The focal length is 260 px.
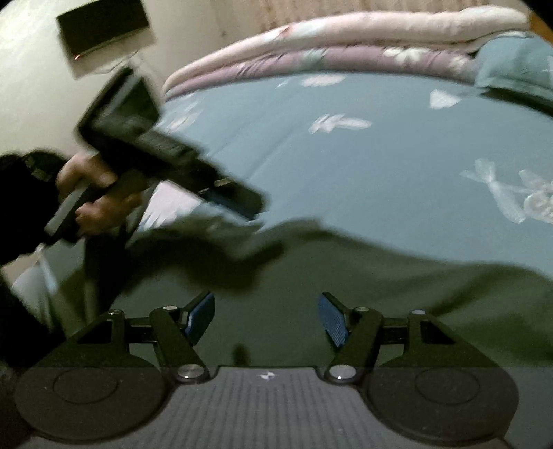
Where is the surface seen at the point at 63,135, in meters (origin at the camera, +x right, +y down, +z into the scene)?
(-1.461, -0.722, 1.274)

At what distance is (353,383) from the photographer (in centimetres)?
5.3

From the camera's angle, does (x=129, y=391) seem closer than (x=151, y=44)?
Yes

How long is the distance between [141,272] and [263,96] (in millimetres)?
628

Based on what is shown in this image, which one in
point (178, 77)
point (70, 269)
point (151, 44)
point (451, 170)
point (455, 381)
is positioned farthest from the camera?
point (151, 44)

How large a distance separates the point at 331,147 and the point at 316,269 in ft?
0.749

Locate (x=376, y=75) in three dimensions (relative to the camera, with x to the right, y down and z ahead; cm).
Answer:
(32.9, -50.6, 63.7)

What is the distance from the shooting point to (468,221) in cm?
20.3

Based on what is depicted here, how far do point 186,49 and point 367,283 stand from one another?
8.397 feet

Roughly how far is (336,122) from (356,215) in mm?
255

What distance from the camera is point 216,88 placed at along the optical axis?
103.9 cm

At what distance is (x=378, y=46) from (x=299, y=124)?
1.762 ft

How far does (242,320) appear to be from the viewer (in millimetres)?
196

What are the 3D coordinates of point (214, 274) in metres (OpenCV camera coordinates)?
(-0.052, 0.034, 0.238)

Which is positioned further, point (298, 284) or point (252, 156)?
point (252, 156)

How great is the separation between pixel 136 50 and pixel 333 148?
214.4 centimetres

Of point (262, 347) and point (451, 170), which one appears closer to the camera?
point (262, 347)

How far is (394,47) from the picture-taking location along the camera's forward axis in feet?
1.941

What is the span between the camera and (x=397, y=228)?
22.6cm

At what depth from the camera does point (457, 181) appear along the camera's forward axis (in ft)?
0.802

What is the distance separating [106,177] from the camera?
0.179 m

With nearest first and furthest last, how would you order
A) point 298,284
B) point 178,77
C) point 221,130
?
point 298,284 → point 221,130 → point 178,77

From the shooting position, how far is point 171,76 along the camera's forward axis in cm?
131.1
